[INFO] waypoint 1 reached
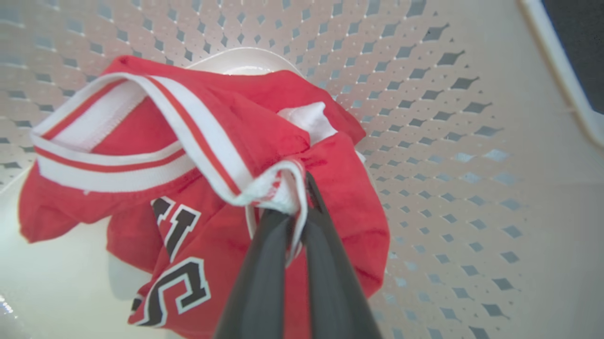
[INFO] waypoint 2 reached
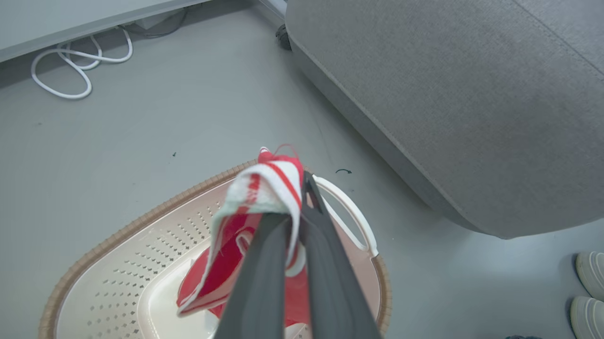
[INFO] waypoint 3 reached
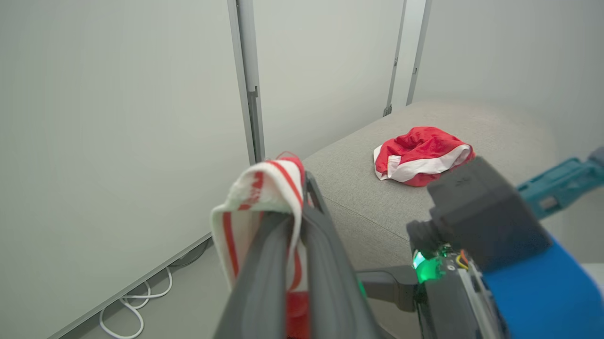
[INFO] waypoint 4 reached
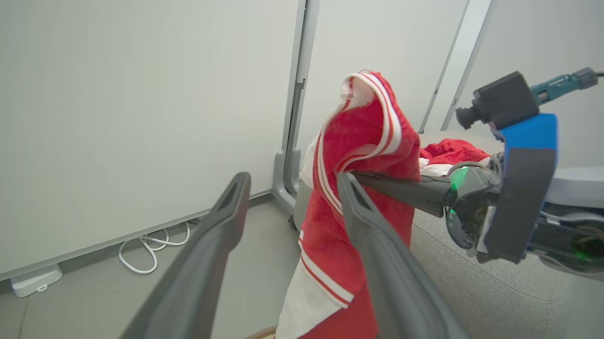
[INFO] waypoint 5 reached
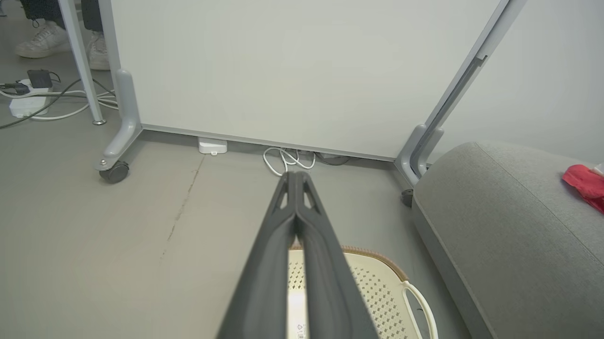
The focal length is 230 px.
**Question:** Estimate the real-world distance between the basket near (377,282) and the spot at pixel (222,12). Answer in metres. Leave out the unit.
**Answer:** 0.699

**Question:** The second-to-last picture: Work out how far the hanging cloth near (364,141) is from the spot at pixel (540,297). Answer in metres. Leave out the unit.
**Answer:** 0.387

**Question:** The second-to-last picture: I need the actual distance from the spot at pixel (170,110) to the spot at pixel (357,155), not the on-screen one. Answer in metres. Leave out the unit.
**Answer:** 0.552

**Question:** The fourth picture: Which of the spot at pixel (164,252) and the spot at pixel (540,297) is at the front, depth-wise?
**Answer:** spot at pixel (540,297)

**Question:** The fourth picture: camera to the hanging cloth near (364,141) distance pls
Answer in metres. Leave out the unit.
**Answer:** 0.153

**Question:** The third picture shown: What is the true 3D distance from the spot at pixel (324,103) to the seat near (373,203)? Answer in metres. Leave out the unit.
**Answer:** 0.647

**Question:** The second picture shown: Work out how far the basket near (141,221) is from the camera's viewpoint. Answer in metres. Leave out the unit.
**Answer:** 0.219

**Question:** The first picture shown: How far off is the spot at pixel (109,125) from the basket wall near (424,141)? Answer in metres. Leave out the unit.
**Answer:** 0.164

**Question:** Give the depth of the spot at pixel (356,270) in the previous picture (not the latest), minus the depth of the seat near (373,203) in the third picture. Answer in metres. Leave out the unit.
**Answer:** -0.248

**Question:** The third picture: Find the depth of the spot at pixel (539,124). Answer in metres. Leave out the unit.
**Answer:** 0.815

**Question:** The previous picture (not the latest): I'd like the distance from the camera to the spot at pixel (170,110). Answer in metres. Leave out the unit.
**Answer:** 0.559

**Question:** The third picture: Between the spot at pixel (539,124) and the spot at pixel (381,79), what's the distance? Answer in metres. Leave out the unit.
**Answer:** 0.731

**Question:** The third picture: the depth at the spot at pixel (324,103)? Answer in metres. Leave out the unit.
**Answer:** 0.995

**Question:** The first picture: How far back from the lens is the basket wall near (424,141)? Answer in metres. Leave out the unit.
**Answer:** 0.128

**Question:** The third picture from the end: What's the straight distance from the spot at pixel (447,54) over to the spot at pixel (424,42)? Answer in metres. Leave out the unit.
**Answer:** 0.134

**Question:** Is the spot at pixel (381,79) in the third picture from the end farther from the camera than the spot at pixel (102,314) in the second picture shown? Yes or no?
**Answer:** Yes.

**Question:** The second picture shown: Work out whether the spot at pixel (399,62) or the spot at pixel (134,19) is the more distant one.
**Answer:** spot at pixel (134,19)

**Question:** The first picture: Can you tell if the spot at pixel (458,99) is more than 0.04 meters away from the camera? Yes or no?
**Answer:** Yes.

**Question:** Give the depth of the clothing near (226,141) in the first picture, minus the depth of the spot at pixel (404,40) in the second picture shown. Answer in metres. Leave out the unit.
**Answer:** -0.192

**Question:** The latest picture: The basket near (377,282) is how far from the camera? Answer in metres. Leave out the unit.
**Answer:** 0.453

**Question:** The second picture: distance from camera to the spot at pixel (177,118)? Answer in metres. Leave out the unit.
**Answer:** 0.450

